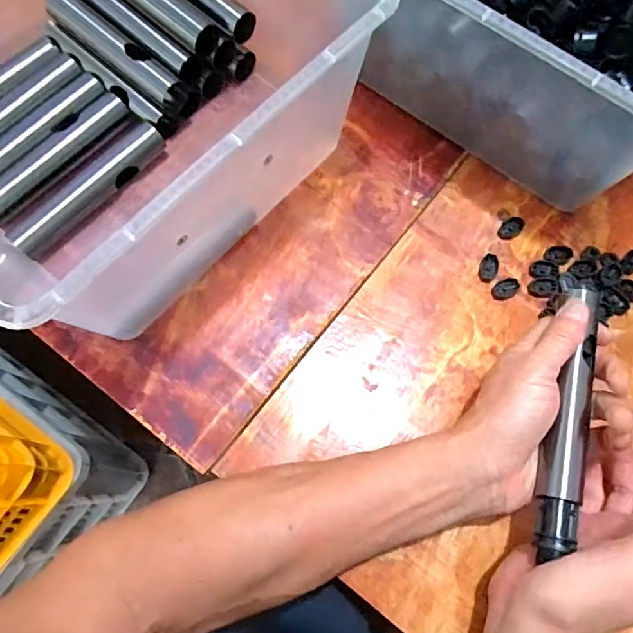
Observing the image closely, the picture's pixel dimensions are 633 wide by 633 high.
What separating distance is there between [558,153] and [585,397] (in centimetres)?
18.4

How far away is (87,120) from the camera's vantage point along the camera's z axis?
43.1 centimetres

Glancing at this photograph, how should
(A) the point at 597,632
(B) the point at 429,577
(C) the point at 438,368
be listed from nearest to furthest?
(A) the point at 597,632, (B) the point at 429,577, (C) the point at 438,368

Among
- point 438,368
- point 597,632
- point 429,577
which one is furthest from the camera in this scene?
point 438,368

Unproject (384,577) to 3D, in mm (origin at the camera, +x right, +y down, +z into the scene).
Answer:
(46, 176, 341)

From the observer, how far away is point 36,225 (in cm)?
40.0

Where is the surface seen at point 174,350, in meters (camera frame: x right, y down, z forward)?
(-0.107, 0.026, 0.397)

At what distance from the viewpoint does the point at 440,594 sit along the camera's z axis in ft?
1.105

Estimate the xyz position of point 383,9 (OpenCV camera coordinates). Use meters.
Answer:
(0.041, -0.186, 0.316)

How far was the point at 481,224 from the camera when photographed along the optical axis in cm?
42.7

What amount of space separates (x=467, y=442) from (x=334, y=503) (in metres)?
0.087

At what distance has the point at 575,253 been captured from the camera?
0.413 metres

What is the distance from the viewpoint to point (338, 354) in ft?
1.294

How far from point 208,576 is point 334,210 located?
0.283 meters

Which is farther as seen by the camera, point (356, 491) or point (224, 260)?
point (224, 260)

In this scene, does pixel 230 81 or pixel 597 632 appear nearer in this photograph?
pixel 597 632

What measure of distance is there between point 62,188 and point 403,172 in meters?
0.276

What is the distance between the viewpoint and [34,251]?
0.397 meters

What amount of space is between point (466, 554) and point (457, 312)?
17.7 centimetres

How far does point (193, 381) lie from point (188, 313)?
0.055 meters

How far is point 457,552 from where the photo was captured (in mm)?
346

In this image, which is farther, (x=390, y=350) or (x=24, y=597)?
(x=390, y=350)

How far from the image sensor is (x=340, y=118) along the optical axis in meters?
0.415
